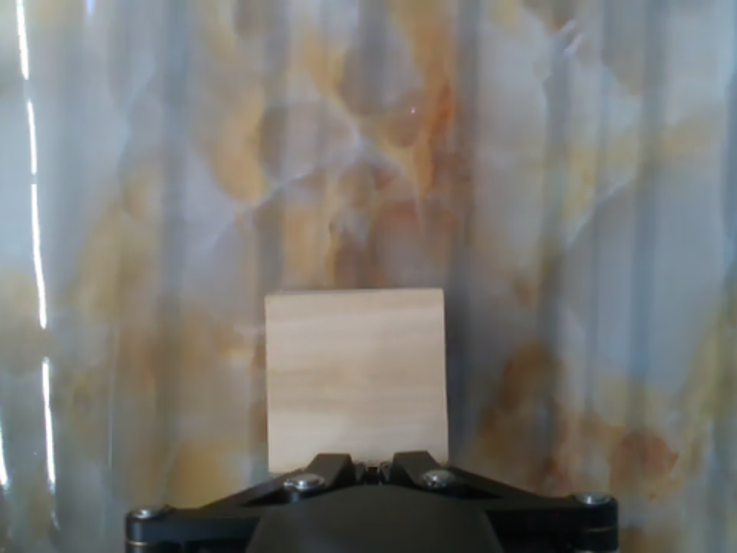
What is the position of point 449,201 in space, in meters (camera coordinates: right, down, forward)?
(0.034, -0.031, 0.290)

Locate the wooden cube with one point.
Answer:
(356, 378)

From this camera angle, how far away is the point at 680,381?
299 mm

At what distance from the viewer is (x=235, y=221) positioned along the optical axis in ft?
0.932

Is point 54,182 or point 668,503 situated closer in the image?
point 54,182

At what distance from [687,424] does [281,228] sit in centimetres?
19.4

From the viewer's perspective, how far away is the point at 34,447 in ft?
0.928

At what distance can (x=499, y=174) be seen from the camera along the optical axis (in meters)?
0.290

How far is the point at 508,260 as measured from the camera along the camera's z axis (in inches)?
11.51

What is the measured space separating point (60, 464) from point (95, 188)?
0.112m

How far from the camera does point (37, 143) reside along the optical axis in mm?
277

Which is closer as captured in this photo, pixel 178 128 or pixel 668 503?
pixel 178 128

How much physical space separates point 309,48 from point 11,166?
12.7 centimetres

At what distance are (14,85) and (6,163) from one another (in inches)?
1.21

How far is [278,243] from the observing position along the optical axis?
286 millimetres

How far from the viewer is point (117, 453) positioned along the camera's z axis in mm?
285

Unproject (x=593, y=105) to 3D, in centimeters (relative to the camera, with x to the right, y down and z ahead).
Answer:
(9.5, -7.2, 29.2)
